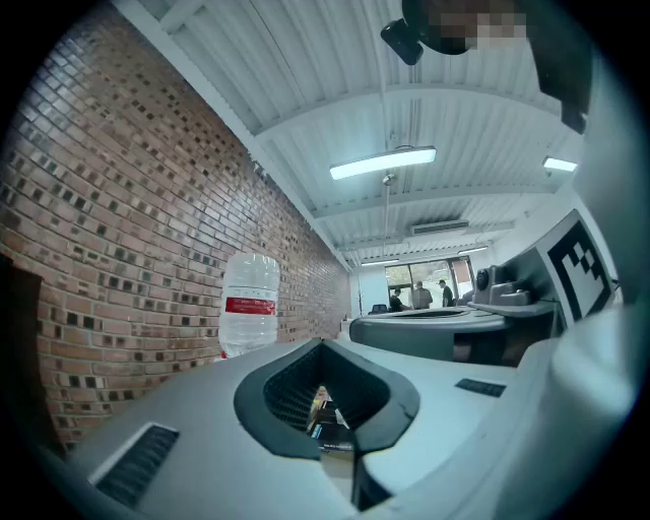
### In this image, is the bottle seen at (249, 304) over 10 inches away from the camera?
yes

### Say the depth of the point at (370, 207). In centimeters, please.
251.2

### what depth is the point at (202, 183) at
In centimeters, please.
75.2

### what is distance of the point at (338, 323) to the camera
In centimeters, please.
334.9

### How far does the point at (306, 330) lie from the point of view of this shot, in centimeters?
183.3

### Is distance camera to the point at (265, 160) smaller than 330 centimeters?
yes

